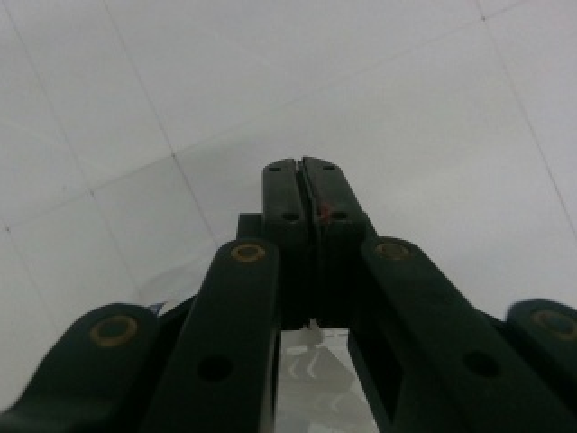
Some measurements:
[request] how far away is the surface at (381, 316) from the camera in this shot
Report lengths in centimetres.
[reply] 6.8 centimetres
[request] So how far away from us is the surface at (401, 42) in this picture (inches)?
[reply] 5.5 inches
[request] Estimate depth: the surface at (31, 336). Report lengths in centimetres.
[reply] 12.8 centimetres
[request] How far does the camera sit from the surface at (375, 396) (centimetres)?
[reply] 7.4 centimetres
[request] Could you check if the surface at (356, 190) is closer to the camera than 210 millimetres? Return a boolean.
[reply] true
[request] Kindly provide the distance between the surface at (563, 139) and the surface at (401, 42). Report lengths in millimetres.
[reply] 71 millimetres
